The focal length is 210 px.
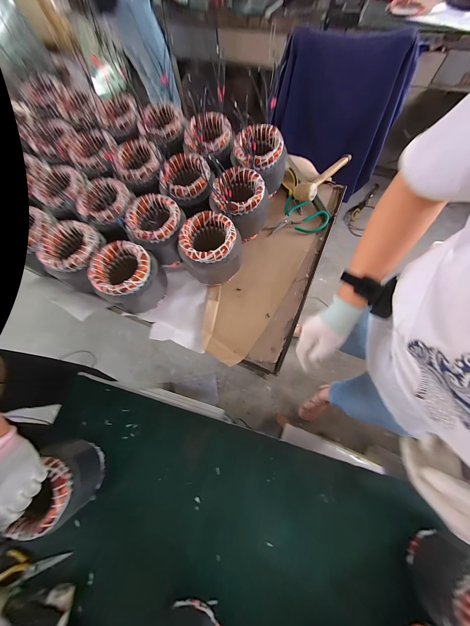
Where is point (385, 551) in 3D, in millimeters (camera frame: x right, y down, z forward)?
(324, 514, 450)

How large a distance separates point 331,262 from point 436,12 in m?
1.488

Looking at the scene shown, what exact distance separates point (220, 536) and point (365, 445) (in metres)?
1.006

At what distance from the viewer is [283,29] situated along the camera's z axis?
1370 mm

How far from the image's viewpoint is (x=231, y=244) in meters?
0.474

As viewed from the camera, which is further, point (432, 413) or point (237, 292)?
point (237, 292)

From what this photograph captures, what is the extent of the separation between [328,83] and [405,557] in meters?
1.697

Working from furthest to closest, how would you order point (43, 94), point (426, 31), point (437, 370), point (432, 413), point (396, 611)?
point (426, 31) > point (43, 94) > point (396, 611) > point (432, 413) > point (437, 370)

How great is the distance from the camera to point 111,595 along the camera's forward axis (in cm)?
47.3

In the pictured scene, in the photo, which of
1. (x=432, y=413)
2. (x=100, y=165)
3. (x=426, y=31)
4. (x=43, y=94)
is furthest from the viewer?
(x=426, y=31)

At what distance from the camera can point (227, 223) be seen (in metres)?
0.486

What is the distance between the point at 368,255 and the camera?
342 millimetres

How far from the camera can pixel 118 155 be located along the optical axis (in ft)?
1.954

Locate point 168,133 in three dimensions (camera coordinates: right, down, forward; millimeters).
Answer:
(-195, -527, 615)

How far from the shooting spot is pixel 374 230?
323mm

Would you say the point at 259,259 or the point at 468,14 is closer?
the point at 259,259

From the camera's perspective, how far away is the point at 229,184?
57.5 centimetres

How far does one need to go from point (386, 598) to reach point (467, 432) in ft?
1.649

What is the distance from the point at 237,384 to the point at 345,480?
2.810 ft

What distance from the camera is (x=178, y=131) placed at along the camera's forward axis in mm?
625

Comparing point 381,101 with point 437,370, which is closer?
point 437,370

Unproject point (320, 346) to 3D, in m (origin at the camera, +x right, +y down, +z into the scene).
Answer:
(0.167, 0.065, 0.410)

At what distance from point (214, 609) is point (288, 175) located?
3.699 feet
